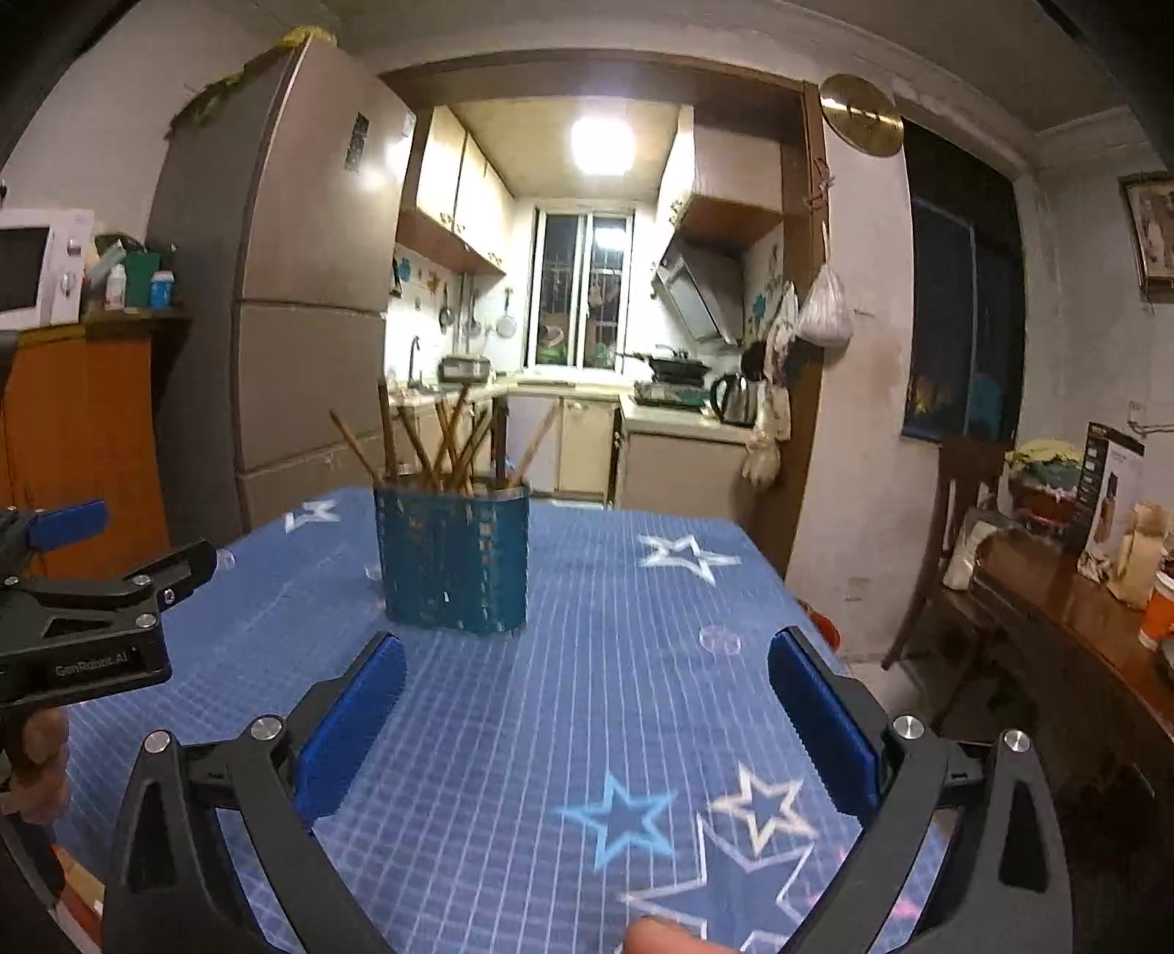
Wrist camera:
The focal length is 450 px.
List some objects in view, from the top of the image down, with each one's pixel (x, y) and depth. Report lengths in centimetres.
1. range hood: [702, 288], 199.3 cm
2. white plastic bag: [825, 318], 113.1 cm
3. black frying pan: [672, 370], 214.5 cm
4. electric kettle: [735, 400], 169.2 cm
5. wooden chair: [965, 464], 126.1 cm
6. white plastic bag: [761, 464], 142.1 cm
7. blue plastic basket: [454, 561], 38.9 cm

